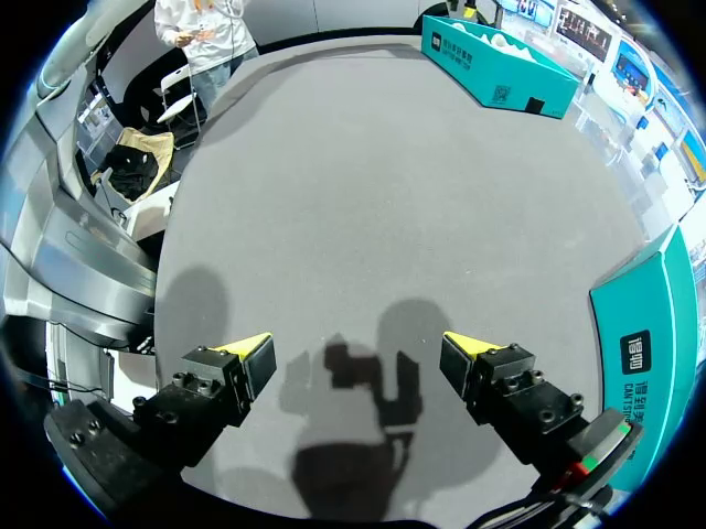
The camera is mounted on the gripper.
Q: For this image, determine the depth of the spot at pixel (471,222).
A: 38 centimetres
B: 17 centimetres
C: 26 centimetres
D: 57 centimetres
A: C
Q: The spot at pixel (405,345) and the spot at pixel (245,345): which is further from the camera?
A: the spot at pixel (405,345)
B: the spot at pixel (245,345)
A: A
Q: Is the spot at pixel (213,371) at less than 3 centimetres from the camera?
A: No
B: Yes
A: A
